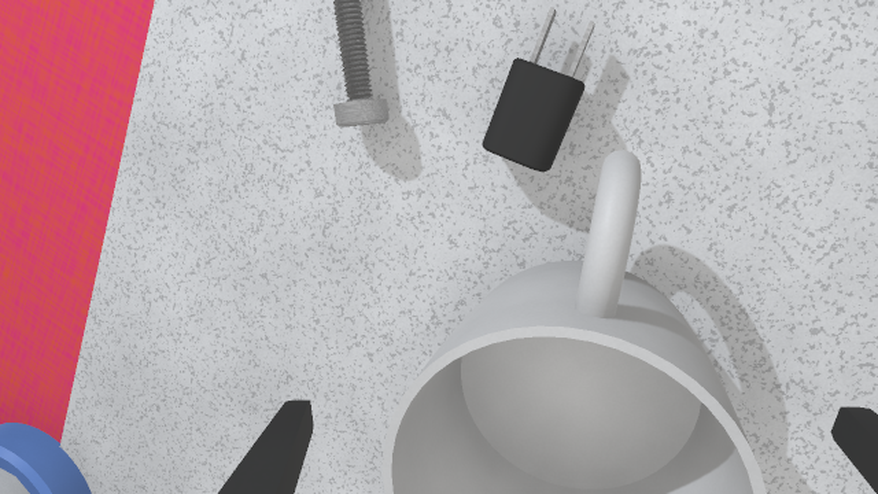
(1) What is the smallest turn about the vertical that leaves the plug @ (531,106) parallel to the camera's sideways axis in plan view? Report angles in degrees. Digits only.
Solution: 70
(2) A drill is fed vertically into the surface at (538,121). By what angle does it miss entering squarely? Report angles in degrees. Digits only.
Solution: 1
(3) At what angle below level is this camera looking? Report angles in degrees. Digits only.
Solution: 69
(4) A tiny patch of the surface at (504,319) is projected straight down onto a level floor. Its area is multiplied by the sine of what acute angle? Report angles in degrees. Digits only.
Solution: 0
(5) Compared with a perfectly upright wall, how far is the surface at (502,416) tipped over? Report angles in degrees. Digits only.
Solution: 90
